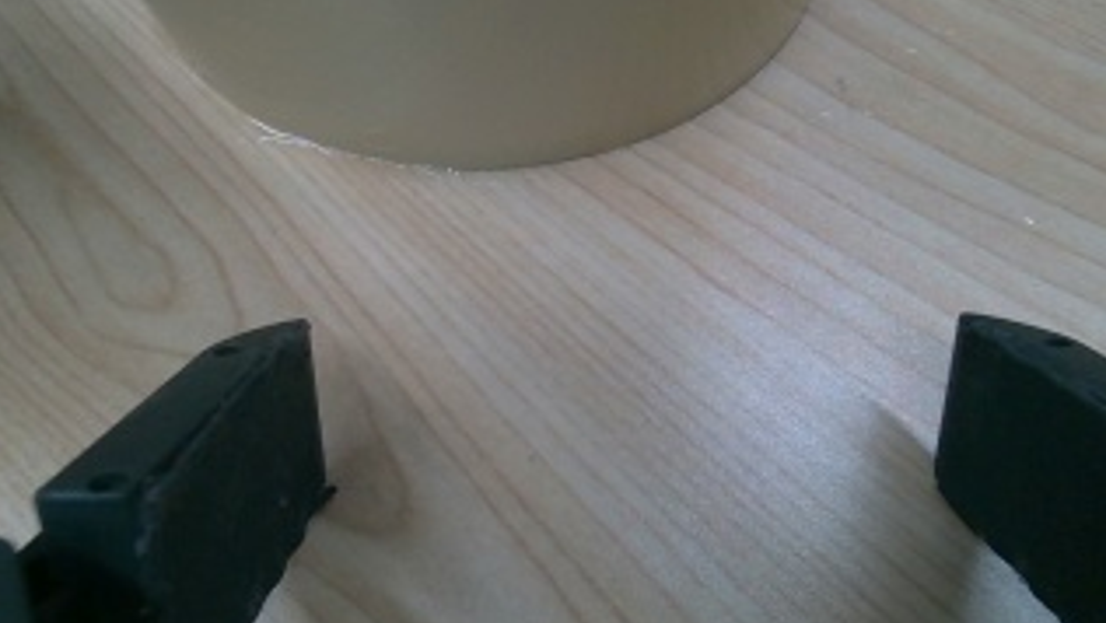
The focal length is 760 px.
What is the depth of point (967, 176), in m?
0.124
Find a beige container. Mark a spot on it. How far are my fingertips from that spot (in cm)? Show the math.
Where the fingertips would meet: at (626, 345), depth ≈ 11.2 cm
Beige container: at (467, 26), depth ≈ 9.8 cm
Ahead = object depth - fingertip depth = 9.8 - 11.2 = -1.4 cm
Right of the fingertips ≈ -2.2 cm
Down from the fingertips ≈ -4.2 cm
Straight-line distance = √(ahead² + right² + down²) = √((-1.4)² + (-2.2)² + (-4.2)²) = 4.9 cm
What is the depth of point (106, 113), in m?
0.131
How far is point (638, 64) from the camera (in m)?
0.112
